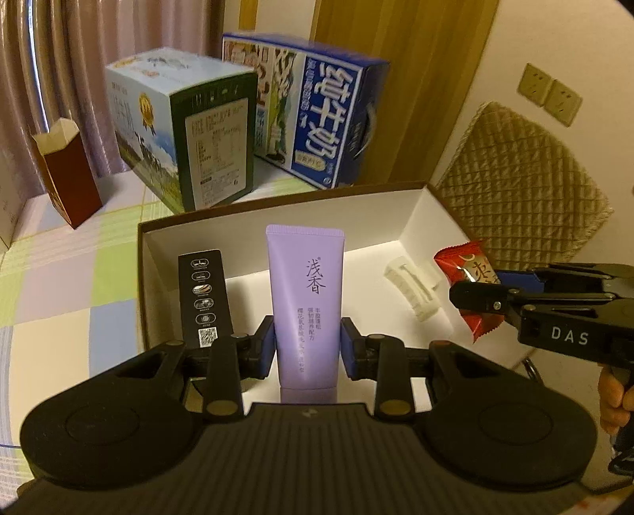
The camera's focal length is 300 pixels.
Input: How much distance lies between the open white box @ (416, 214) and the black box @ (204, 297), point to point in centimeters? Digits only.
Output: 29.3
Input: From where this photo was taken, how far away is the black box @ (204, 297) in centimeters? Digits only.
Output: 24.7
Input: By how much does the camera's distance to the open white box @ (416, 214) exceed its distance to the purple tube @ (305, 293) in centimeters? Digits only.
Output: 24.6
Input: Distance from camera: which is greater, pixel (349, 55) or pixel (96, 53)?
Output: pixel (96, 53)
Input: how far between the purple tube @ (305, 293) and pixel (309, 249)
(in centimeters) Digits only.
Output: 2.3
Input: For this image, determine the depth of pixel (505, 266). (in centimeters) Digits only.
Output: 63.4
